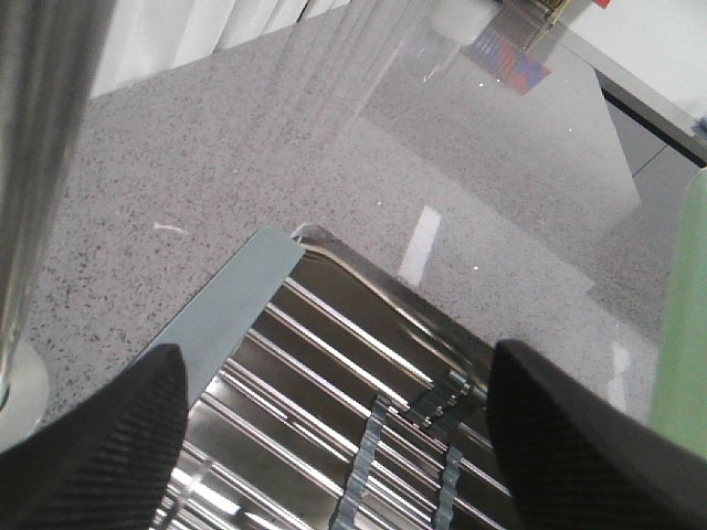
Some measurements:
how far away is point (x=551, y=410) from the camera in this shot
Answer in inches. Somewhere near 3.5 inches.
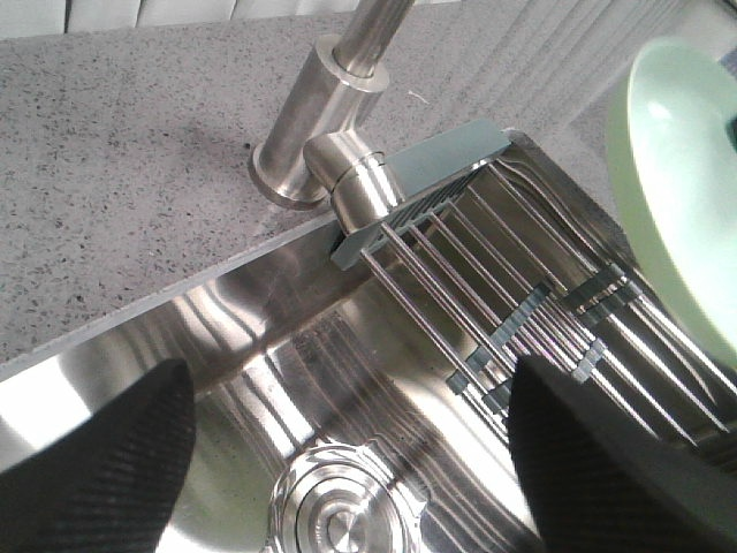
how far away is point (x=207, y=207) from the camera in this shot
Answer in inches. Somewhere near 12.6 inches.
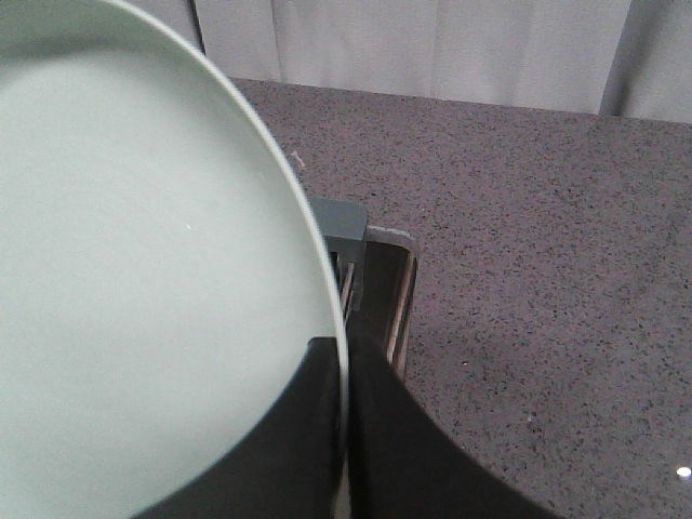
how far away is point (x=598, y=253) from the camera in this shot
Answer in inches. Somewhere near 14.5 inches.
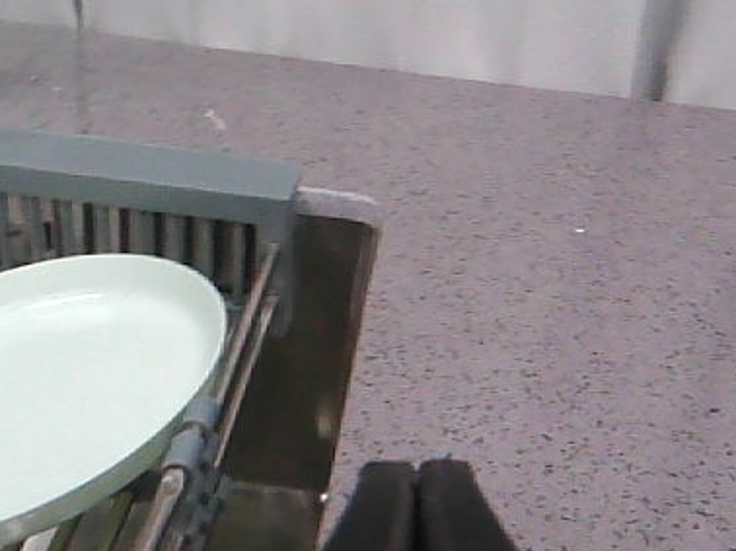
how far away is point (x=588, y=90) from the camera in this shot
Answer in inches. Somewhere near 25.1 inches.
